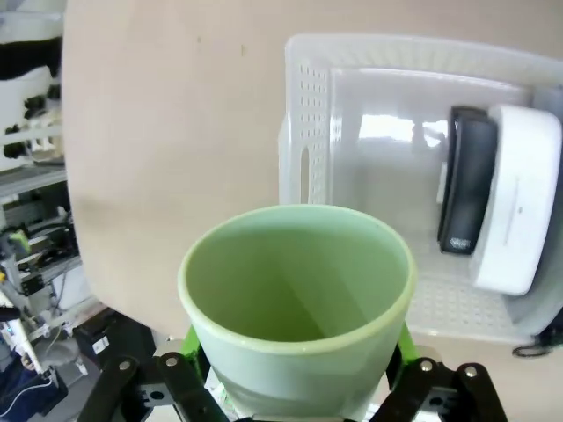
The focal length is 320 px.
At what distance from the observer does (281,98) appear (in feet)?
0.974

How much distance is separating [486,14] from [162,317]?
0.582m

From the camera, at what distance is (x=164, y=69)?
0.340m

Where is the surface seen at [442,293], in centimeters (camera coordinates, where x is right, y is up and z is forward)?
(14.9, -7.0, 26.4)

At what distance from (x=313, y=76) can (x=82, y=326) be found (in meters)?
2.126

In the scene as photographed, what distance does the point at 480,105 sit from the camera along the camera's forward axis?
22.3cm

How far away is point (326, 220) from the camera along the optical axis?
0.131 meters

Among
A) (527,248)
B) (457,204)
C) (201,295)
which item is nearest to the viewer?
(201,295)

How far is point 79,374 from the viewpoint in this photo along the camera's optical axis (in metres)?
2.815

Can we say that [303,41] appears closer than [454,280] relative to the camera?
Yes

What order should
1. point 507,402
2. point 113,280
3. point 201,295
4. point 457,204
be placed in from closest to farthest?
point 201,295 < point 457,204 < point 507,402 < point 113,280

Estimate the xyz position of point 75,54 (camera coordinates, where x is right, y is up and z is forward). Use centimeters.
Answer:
(-34.4, 27.4, 40.0)

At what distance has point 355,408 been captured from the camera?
0.318 feet

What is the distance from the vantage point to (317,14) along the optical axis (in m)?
0.256

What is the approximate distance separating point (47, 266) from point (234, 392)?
6.910 feet

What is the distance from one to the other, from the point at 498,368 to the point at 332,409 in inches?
12.71

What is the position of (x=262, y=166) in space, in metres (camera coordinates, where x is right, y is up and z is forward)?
(-0.020, 0.054, 0.327)

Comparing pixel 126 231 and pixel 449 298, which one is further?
pixel 126 231

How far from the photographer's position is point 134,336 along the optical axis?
1.872 meters

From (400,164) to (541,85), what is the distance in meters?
0.147

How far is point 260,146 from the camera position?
32.1 centimetres

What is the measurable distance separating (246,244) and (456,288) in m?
0.232

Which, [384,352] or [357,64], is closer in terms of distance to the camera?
[384,352]
